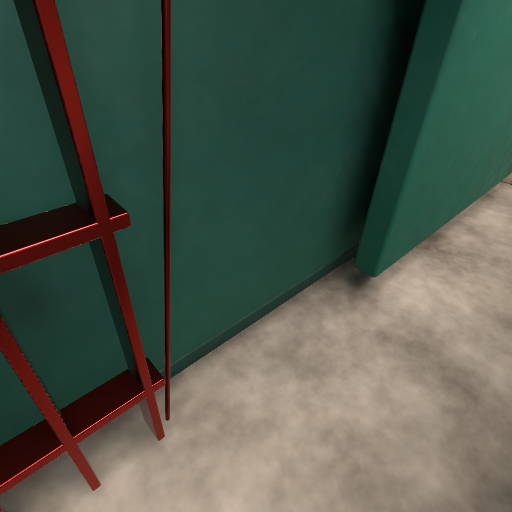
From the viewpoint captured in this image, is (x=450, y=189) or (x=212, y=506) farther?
(x=450, y=189)

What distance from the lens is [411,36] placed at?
85.7 centimetres

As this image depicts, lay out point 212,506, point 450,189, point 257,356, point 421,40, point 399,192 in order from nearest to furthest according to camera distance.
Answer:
point 212,506, point 421,40, point 399,192, point 257,356, point 450,189

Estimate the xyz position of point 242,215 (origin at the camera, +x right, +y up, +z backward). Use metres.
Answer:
(-0.029, 0.087, -0.750)

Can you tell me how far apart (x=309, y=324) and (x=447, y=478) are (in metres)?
0.458

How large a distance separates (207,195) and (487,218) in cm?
141.1

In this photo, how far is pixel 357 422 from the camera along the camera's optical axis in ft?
2.587

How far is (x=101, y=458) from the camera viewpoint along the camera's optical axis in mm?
709

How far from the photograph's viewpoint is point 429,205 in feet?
3.417

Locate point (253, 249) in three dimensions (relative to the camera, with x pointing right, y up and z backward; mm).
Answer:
(-6, 16, -836)

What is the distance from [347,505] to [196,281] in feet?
1.710

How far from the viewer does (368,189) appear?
1.099 metres

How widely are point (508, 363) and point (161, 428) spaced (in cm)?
89.3

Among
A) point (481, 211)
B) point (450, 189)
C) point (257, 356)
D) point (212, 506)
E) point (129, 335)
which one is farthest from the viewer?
point (481, 211)

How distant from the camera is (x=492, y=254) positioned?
132.1 cm

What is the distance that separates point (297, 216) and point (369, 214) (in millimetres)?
208

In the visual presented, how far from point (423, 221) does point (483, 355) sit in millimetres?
410

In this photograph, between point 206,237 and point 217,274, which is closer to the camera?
point 206,237

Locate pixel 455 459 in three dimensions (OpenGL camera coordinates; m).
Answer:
(0.418, -0.427, -0.734)

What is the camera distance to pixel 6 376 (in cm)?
55.1

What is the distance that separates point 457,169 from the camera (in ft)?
3.473

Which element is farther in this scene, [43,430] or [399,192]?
[399,192]

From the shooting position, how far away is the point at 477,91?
34.01 inches
